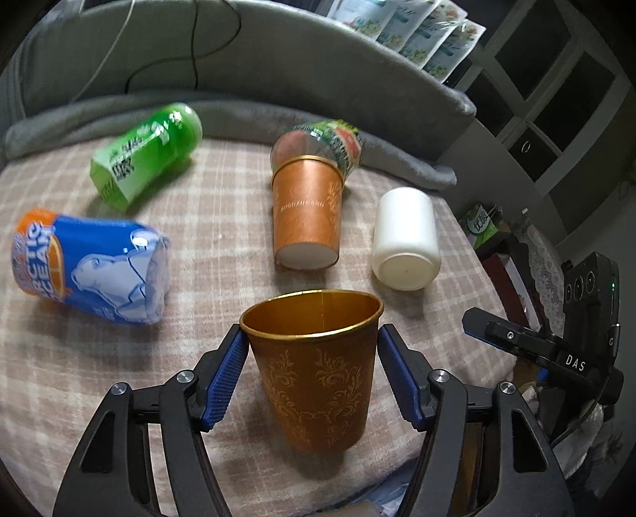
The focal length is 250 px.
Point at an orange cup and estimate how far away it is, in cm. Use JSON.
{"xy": [305, 185], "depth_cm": 19.4}
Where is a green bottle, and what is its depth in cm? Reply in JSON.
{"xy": [127, 166], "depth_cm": 14.5}
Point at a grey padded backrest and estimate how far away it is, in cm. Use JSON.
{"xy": [292, 58], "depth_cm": 23.9}
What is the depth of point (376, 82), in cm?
28.9
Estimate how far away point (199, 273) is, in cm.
18.1
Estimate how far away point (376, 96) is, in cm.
31.3
